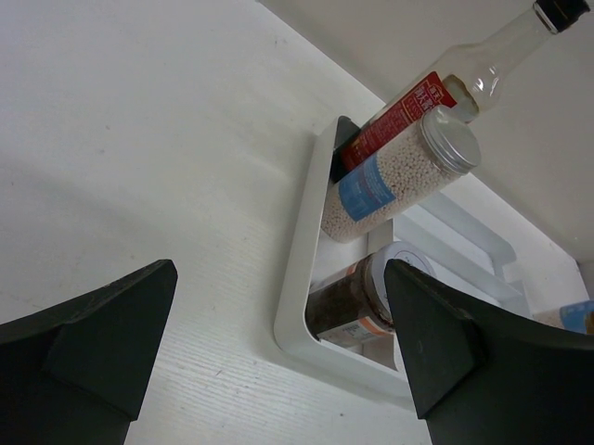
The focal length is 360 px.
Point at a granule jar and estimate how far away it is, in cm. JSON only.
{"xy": [436, 150], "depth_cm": 26.9}
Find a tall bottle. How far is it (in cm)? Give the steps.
Pixel: (465, 79)
Endpoints: (434, 63), (480, 114)
Apparent size = √((480 - 434)² + (114 - 63)²) = 69 px
Physical size ≈ 5.8 cm
Distance from the camera = focal length · physical size / apparent size = 360 · 5.8 / 69 = 30.3 cm
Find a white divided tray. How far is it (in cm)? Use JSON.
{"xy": [314, 255], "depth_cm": 28.6}
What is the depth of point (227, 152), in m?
0.344
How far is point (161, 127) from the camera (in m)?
0.313
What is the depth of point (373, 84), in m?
0.603
